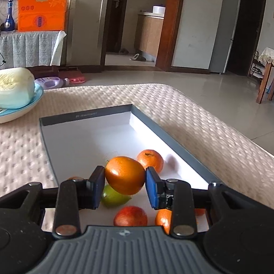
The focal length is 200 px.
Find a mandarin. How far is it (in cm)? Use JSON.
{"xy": [150, 161], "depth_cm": 25.6}
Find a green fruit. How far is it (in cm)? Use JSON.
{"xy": [114, 197], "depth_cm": 20.6}
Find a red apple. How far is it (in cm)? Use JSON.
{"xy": [130, 216], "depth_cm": 17.6}
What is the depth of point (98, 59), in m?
2.16
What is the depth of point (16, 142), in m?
0.29
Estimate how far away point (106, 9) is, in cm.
187.1
